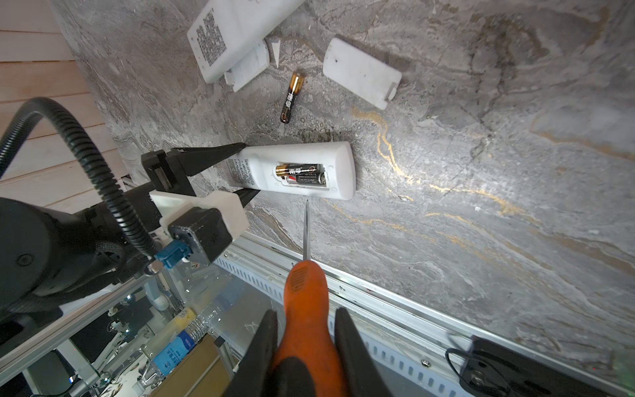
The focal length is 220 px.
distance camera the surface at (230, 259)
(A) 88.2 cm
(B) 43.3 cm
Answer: B
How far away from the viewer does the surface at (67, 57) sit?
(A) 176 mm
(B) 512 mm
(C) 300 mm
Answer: B
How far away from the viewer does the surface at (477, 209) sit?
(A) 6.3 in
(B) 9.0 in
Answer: A
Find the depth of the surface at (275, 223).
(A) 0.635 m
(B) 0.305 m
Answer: B
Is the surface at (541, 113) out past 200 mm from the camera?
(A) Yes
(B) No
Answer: B
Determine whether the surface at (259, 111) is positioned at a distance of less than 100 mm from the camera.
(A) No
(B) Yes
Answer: A
